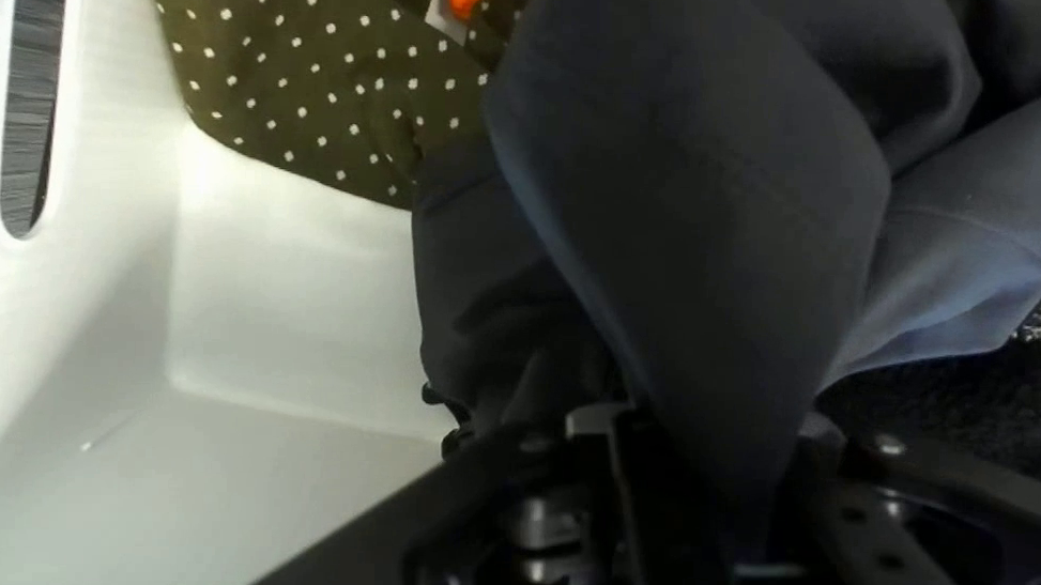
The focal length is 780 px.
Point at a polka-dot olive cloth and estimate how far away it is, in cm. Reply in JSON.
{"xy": [308, 56], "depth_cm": 28.6}
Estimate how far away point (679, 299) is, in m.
0.116
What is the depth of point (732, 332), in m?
0.113
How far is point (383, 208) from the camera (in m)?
0.345
